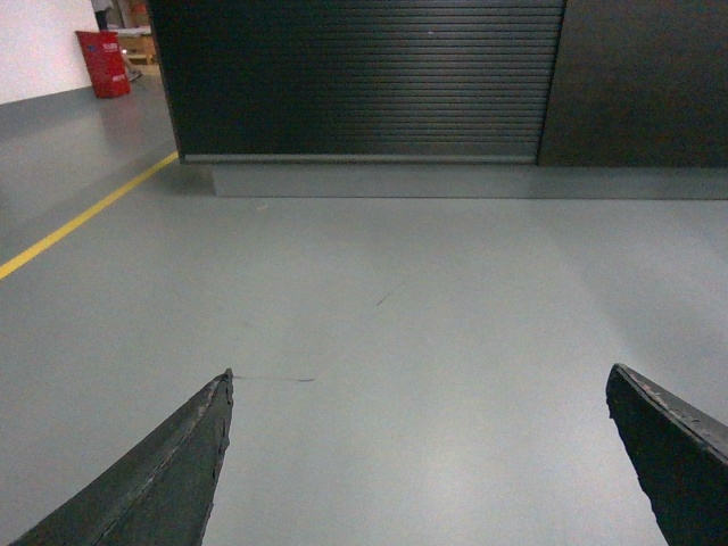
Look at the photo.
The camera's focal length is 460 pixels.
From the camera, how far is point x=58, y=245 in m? 1.50 meters
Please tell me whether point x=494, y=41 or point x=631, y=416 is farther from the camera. point x=494, y=41
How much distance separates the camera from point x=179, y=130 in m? 1.67 meters
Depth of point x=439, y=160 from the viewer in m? 1.71 meters
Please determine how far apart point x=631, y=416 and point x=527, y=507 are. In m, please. 0.72 meters
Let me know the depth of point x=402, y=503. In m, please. 0.71 meters
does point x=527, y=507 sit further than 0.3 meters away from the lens yes
